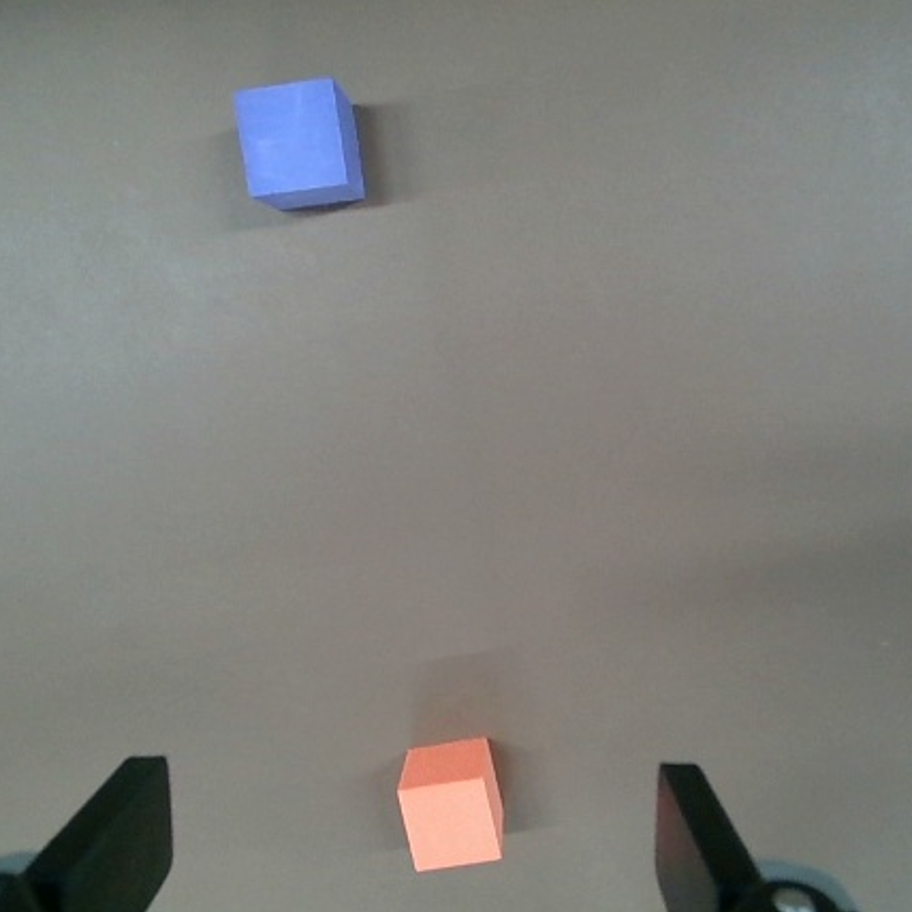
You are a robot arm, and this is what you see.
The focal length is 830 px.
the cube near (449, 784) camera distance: 22.0 in
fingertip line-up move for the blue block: left by 3.6 in and up by 8.9 in
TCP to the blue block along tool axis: 13.5 in
